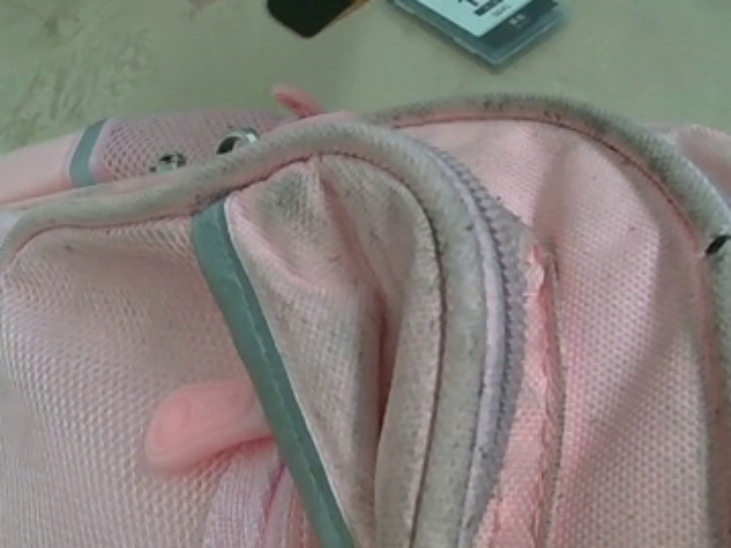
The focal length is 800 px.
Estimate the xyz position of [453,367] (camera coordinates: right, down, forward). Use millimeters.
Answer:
(9, 10, 82)

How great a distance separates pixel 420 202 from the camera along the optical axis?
9.5cm

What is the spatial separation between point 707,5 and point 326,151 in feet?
1.243

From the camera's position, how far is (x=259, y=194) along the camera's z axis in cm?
11.8

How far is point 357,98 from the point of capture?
0.407 metres

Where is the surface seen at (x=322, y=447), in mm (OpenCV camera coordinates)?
(-5, 21, 96)

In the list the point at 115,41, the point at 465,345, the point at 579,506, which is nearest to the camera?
the point at 465,345

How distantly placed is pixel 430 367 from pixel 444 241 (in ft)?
0.050

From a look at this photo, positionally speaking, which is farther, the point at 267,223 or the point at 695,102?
the point at 695,102

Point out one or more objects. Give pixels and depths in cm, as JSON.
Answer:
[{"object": "small labelled card", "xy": [473, 1], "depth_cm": 42.3}]

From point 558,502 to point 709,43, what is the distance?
14.14 inches

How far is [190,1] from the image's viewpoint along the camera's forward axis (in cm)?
47.1

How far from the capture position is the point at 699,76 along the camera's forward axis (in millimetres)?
388

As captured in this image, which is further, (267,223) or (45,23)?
(45,23)

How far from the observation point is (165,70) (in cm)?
43.7

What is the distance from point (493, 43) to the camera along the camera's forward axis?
1.324ft

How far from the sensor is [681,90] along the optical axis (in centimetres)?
38.4

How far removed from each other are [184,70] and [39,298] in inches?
11.55
